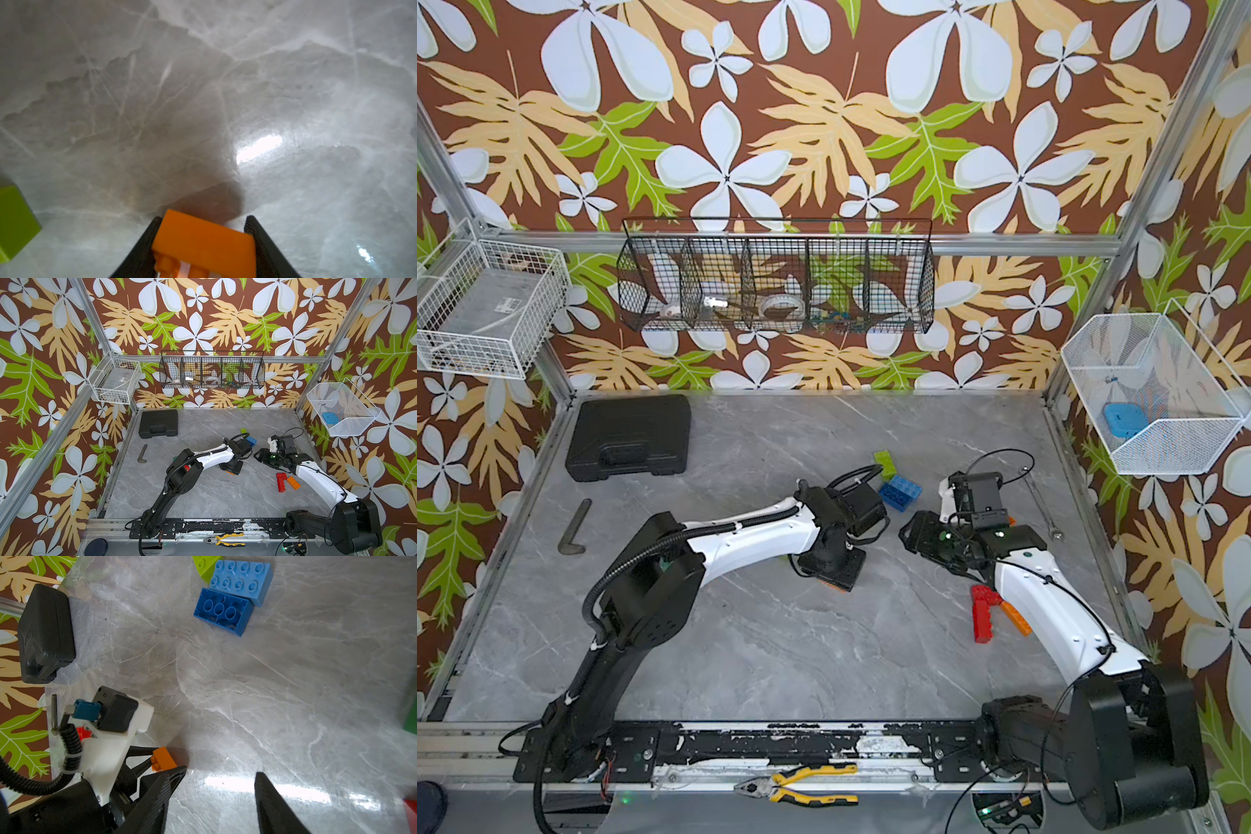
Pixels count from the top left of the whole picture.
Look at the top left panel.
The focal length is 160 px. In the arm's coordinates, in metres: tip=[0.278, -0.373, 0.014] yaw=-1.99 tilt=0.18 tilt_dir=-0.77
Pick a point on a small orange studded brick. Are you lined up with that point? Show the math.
Small orange studded brick: pixel (202, 243)
Where the gripper would land: (202, 215)
Gap right in the picture ≈ -0.001 m
Gap up in the picture ≈ 0.013 m (as if seen from straight overhead; perspective puts the point's pixel below the landing spot)
Picture right, in the arm's axes = (cos(yaw), sin(yaw)) = (cos(-1.99), sin(-1.99)) = (-0.407, -0.913)
Picture up, in the arm's axes = (-sin(yaw), cos(yaw)) = (0.913, -0.407)
Move = gap right · picture right + gap up · picture up = -0.001 · (-0.407, -0.913) + 0.013 · (0.913, -0.407) = (0.012, -0.004) m
Goal = tip + move = (0.278, -0.373) + (0.012, -0.004) = (0.290, -0.377) m
Distance to move = √(0.012² + (-0.004)²) = 0.013 m
Lined up (within 0.02 m)? 0.013 < 0.02, so yes
